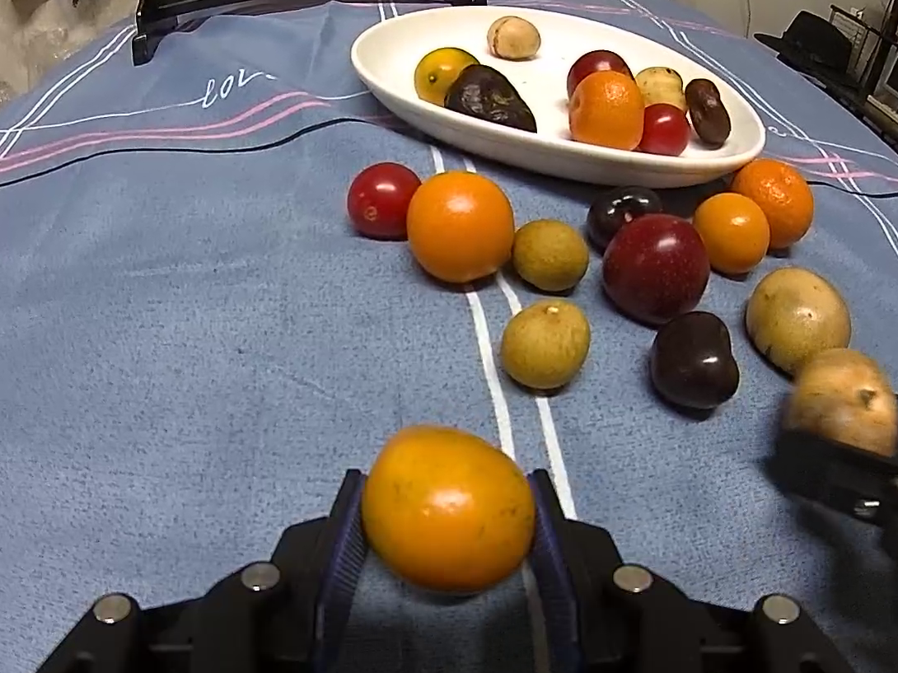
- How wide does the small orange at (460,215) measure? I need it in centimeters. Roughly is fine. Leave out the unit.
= 4
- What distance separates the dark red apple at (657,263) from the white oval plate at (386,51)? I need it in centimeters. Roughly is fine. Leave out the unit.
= 23
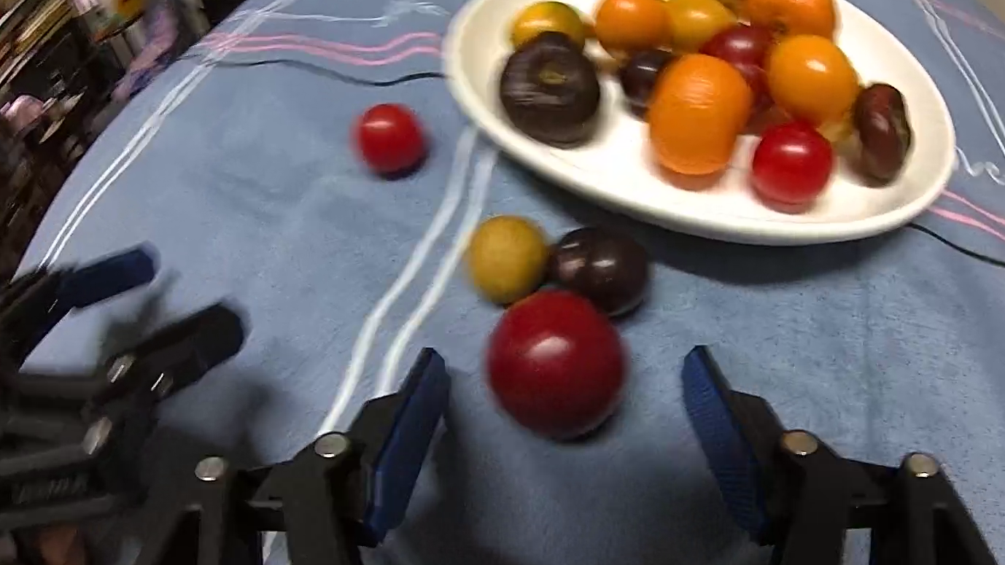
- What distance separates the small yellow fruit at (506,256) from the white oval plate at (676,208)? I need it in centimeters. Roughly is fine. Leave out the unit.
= 5
